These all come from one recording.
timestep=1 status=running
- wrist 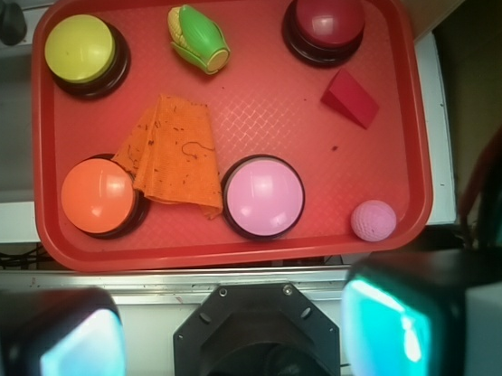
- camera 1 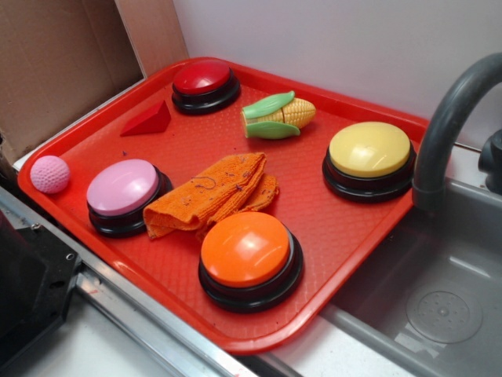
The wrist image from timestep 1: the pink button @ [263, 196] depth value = 269mm
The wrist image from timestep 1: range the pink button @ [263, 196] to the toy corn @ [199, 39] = 155mm
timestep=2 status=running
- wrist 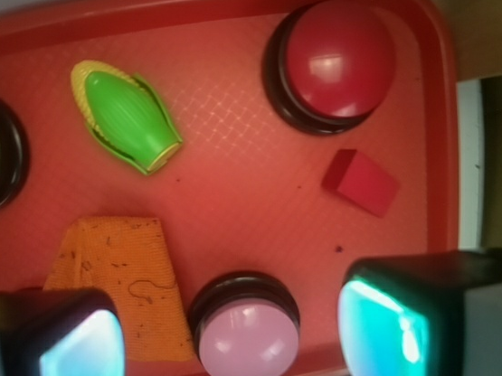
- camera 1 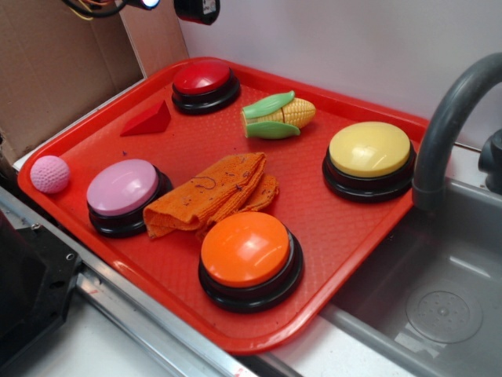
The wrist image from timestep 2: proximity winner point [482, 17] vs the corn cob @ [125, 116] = The corn cob @ [125, 116]
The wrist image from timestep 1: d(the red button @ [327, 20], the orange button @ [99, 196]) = 271mm
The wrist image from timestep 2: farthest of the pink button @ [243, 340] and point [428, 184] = Point [428, 184]
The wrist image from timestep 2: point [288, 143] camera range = 210mm
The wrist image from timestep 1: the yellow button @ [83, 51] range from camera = 267mm
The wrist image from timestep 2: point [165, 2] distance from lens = 174mm
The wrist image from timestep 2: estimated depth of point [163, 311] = 191mm
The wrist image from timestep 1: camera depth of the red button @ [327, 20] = 288mm
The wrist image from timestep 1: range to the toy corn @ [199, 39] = 271mm
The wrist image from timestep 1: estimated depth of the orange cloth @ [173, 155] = 277mm
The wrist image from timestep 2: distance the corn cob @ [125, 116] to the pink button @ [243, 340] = 157mm
